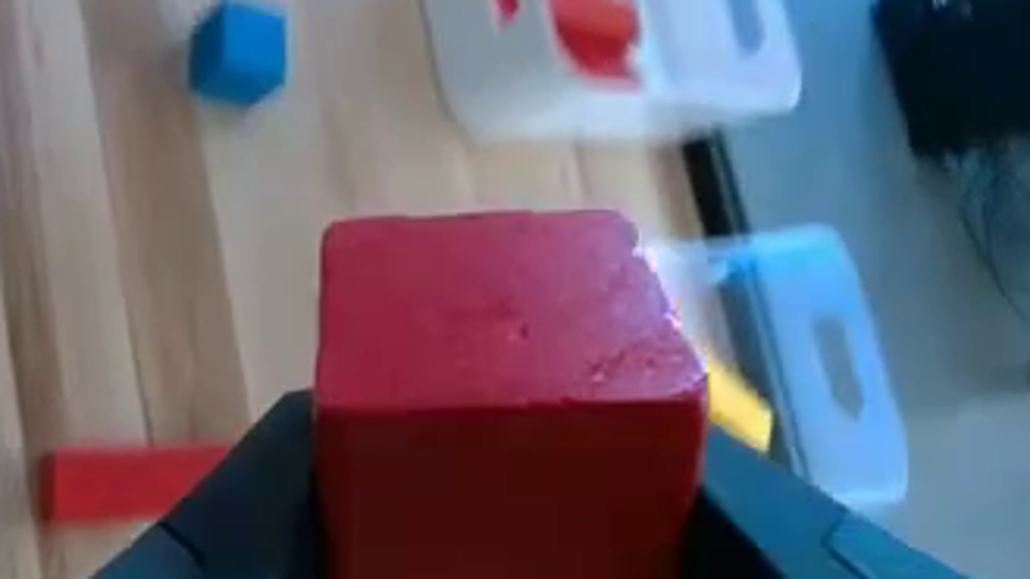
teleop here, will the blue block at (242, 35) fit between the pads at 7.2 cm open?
Yep.

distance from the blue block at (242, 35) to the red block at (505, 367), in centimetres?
Roughly 34.7 cm.

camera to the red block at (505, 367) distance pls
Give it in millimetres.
Estimated at 76 mm.

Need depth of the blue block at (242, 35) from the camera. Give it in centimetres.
40.3 cm.

